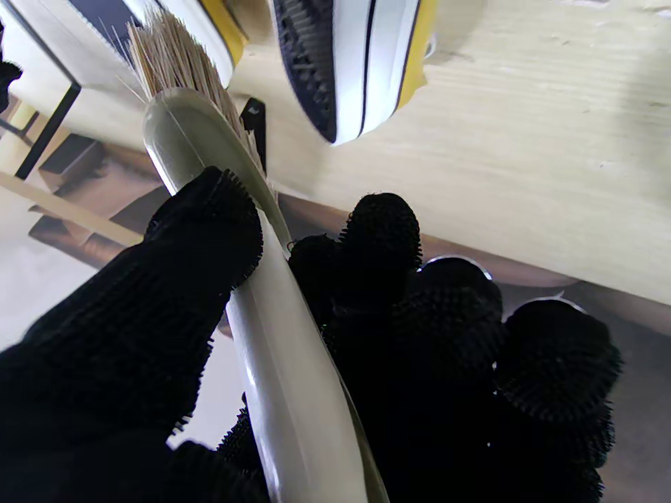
**How far is point (229,276) from me, looking through this camera? In metres, please. Round it.**
Maybe 0.08 m.

**How far is the brush located at (272,349) from me, looking through this camera? In metres, please. Round it.**
Maybe 0.08 m.

**How far is point (268,286) from me, looking through this camera? In metres, please. Round it.**
Maybe 0.09 m.

**How far is point (497,235) from me, looking through this camera? In metres, please. Round it.**
Maybe 0.38 m.

**How far is point (196,307) from me, looking through this camera? In metres, please. Round it.**
Maybe 0.07 m.

**How far is point (49,47) from me, looking through this camera? In metres, please. Round it.**
Maybe 0.44 m.

